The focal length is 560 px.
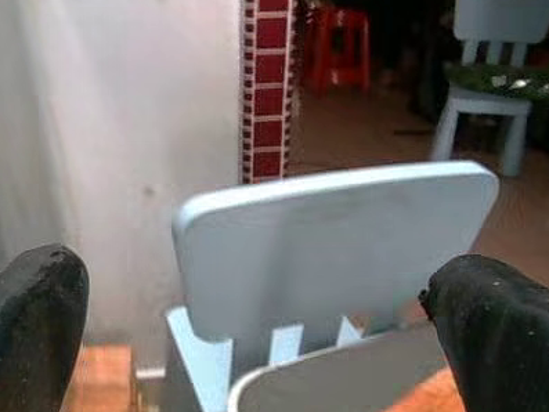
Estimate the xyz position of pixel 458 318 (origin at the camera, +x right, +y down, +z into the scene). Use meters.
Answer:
(0.030, 0.019, 0.094)

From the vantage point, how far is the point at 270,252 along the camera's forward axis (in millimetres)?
591

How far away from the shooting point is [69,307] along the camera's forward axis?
0.286 feet

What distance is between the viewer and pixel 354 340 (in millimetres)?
697

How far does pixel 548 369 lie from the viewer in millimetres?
71

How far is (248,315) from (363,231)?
0.160 meters

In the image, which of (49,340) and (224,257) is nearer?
(49,340)

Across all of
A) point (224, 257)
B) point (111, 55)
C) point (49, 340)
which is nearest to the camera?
point (49, 340)

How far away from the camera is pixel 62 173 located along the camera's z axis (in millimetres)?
892

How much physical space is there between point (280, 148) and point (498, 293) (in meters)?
0.854

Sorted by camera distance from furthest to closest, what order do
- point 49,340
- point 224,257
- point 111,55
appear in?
point 111,55 → point 224,257 → point 49,340

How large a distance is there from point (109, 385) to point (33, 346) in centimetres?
92.3

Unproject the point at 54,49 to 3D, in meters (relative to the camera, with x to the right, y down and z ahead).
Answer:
(-0.332, -0.236, 0.819)

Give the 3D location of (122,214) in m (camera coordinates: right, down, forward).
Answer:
(-0.266, 0.017, 0.944)

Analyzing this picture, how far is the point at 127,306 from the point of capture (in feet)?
3.356

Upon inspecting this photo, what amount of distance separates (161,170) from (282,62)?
0.865ft

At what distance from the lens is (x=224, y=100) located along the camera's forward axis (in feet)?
2.969

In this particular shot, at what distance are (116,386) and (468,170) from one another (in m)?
0.652

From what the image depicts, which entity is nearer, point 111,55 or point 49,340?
point 49,340

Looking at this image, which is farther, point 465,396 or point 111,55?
point 111,55

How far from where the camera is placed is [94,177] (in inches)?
35.70

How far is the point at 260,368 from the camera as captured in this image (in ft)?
2.215

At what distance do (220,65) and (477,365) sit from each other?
83.8 centimetres
